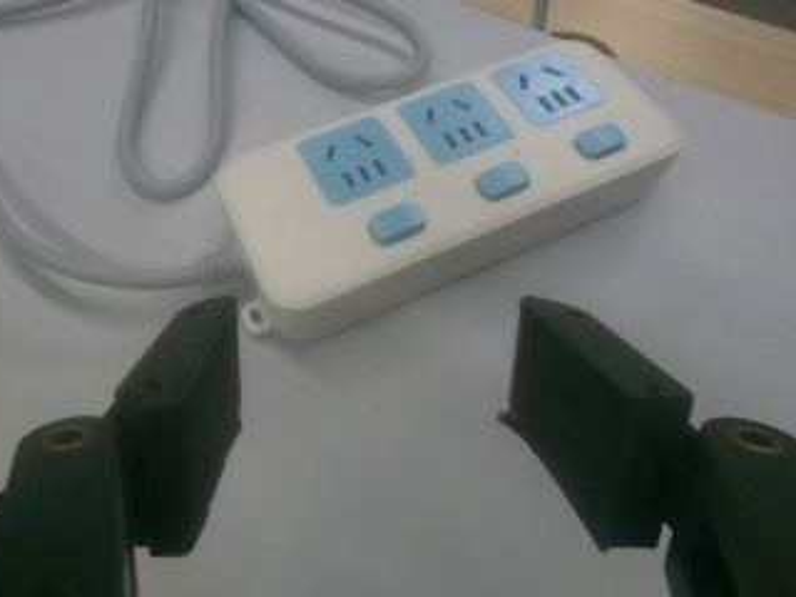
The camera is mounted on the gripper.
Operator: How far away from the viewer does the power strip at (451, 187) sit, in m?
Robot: Depth: 0.190 m.
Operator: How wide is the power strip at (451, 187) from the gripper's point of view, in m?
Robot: 0.074 m
